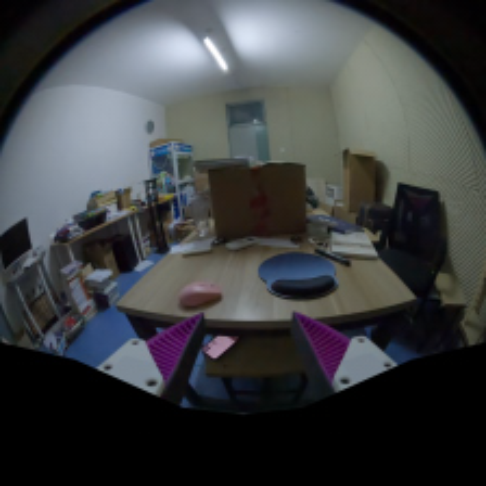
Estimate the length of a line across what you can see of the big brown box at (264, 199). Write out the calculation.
Real size ≈ 41.7 cm
Edges: (210, 203), (305, 197)
Size in the image = √((305 − 210)² + (203 − 197)²) = 95 px
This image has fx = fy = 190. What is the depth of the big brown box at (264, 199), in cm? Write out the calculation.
Distance from the camera = focal length × real size ÷ size in the image = 190 × 41.7 ÷ 95 = 83.4 cm
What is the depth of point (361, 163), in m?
1.827
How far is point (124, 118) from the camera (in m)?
2.322
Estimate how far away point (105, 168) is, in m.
2.169
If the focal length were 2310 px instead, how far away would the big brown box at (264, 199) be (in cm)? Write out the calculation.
Distance from the camera = focal length × real size ÷ size in the image = 2310 × 41.7 ÷ 95 = 1014.0 cm
